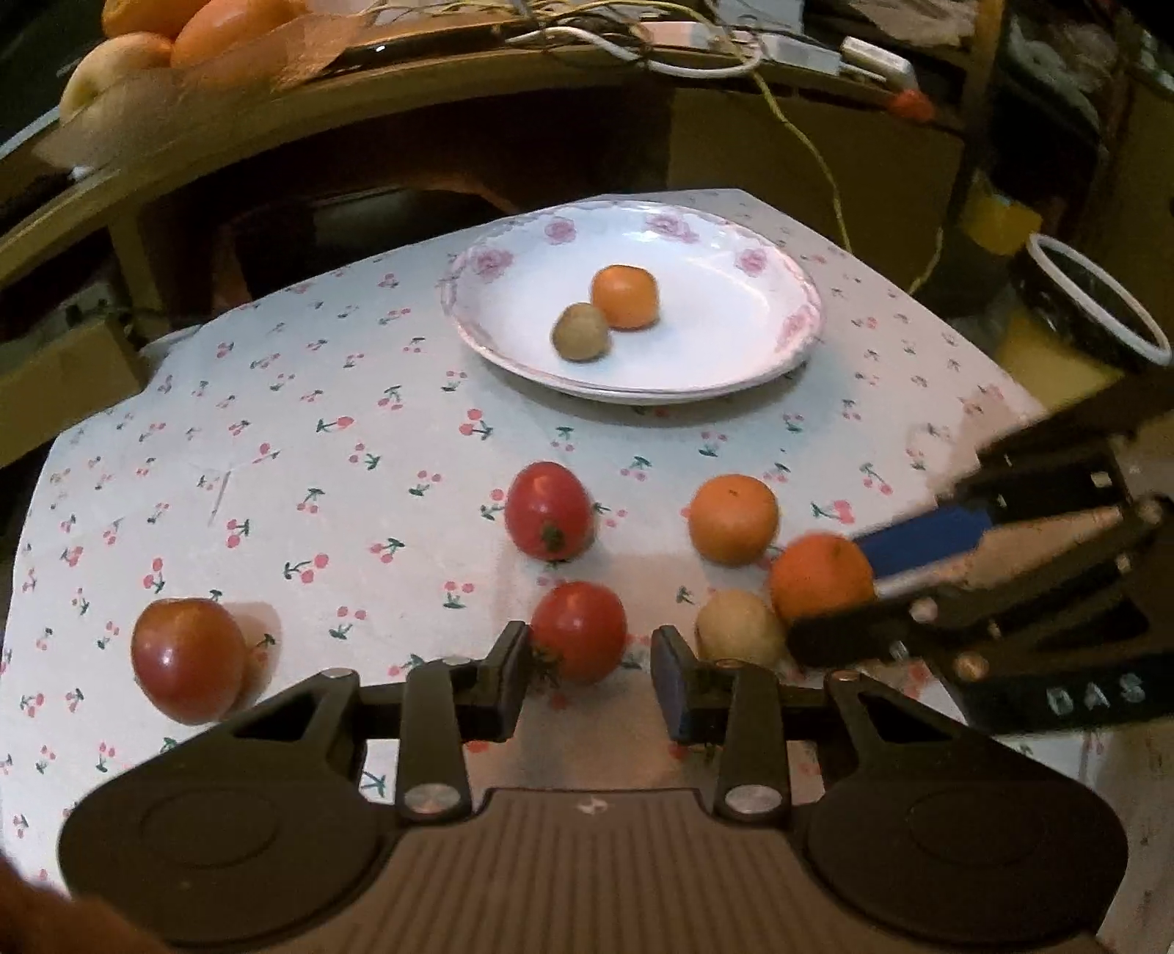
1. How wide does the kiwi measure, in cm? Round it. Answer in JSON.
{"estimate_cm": 2}
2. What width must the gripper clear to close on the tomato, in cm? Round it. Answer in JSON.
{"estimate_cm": 3}
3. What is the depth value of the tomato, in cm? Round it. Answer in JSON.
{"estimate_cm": 15}
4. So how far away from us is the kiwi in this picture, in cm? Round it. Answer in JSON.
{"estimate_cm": 20}
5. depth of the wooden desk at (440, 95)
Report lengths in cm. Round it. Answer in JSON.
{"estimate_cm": 23}
